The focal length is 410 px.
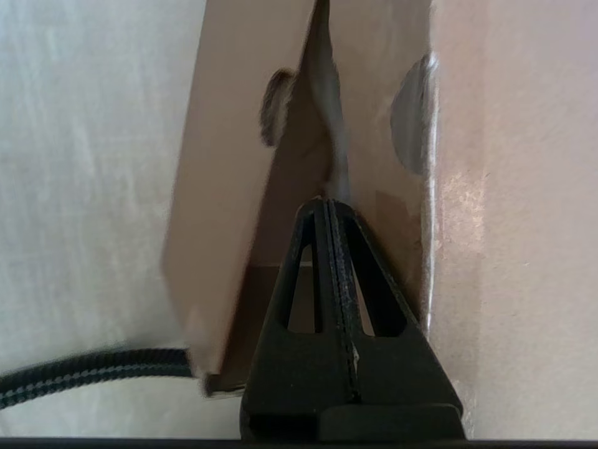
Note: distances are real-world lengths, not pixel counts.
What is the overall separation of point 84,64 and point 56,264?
0.138 m

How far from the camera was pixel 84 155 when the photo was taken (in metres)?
0.261

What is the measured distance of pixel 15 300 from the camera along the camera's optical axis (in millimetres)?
278

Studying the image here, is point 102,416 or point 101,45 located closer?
point 101,45

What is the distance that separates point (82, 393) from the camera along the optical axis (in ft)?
1.135

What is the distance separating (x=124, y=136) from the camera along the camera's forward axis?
26.8 cm

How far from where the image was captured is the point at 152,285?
326 millimetres

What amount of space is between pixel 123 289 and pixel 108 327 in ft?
0.121

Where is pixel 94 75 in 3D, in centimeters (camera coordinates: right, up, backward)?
(-12.6, 9.2, -24.4)

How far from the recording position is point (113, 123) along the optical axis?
26.1 centimetres

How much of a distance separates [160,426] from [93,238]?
23.8cm

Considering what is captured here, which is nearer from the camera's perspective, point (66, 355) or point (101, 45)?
point (101, 45)

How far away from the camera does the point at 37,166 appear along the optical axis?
0.250 m

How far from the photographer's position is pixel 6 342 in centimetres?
28.7

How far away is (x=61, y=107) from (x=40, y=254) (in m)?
0.102

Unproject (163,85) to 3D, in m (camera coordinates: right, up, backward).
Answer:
(-0.090, 0.093, -0.266)

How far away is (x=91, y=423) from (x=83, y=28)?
0.335 metres

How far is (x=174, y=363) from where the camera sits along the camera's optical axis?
0.310 m

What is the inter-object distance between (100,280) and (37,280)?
0.135ft

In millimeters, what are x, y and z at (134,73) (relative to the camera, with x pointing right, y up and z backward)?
(-106, 96, -255)

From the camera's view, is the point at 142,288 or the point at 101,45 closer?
the point at 101,45
